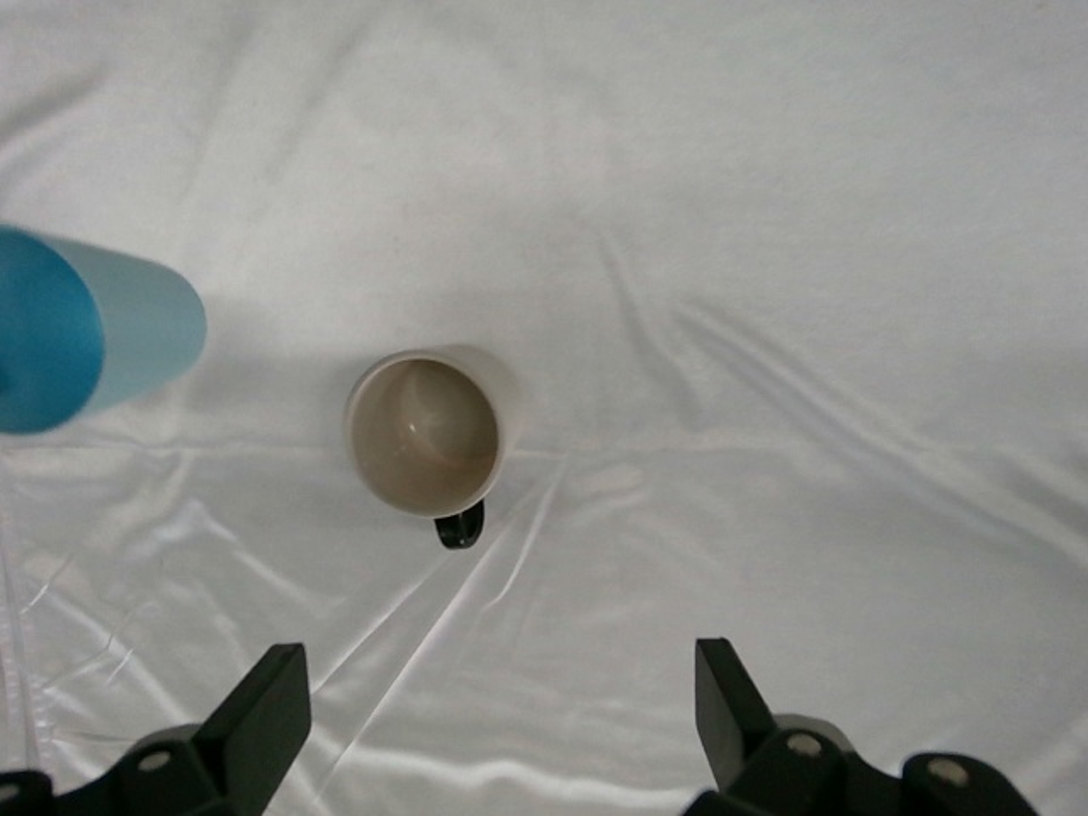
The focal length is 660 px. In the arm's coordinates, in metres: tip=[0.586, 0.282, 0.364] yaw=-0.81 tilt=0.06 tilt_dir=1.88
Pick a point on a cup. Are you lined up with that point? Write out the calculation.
Cup: pixel (436, 415)
Going straight down, the gripper lands at: (549, 474)
Offset right in the picture ≈ -0.067 m
Offset up in the picture ≈ 0.037 m
Picture right, in the arm's axes = (cos(yaw), sin(yaw)) = (cos(-0.81), sin(-0.81)) = (0.689, -0.724)
Picture up, in the arm's axes = (-sin(yaw), cos(yaw)) = (0.724, 0.689)
Move = offset right · picture right + offset up · picture up = -0.067 · (0.689, -0.724) + 0.037 · (0.724, 0.689) = (-0.019, 0.074) m
Goal = tip + move = (0.586, 0.282) + (-0.019, 0.074) = (0.567, 0.356) m
Distance to move = √((-0.019)² + 0.074²) = 0.076 m
Lined up (within 0.02 m)? 0.076 ≥ 0.02, so no
